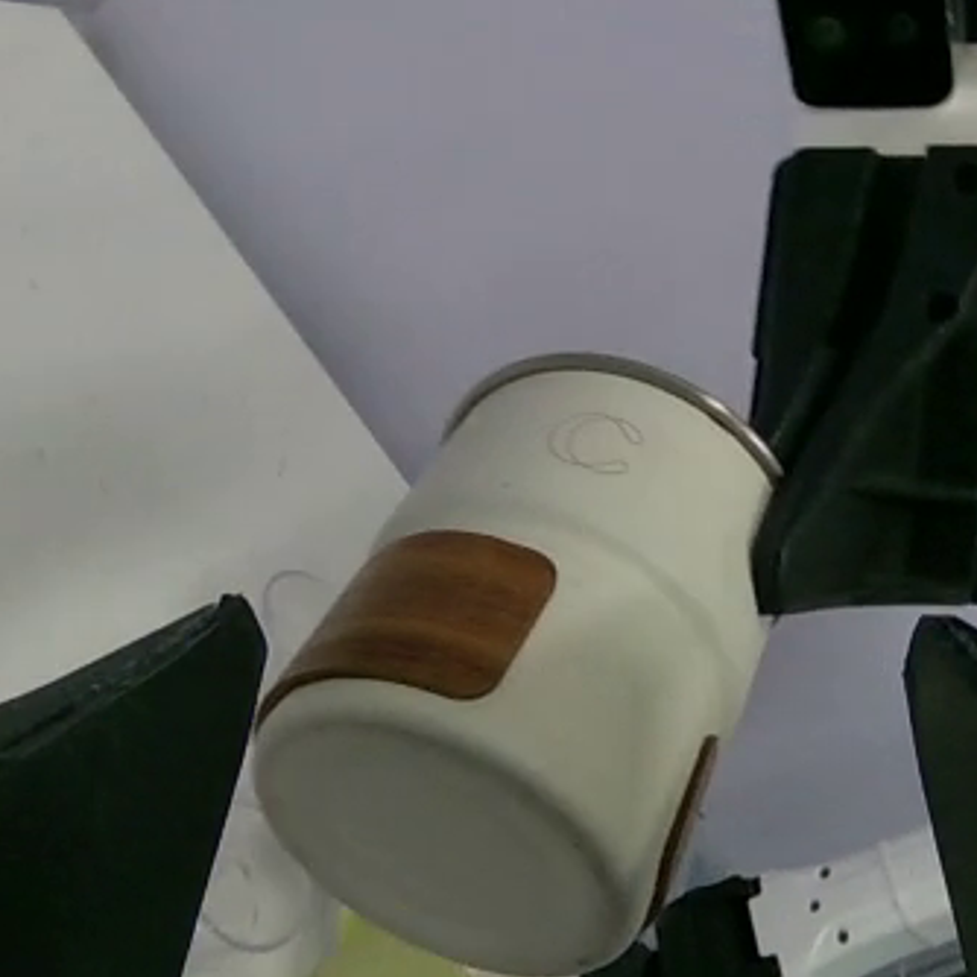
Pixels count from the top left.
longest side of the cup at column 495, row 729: 10.4 centimetres.
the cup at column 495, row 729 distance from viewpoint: 15.4 centimetres.
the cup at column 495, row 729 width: 6.3 centimetres.
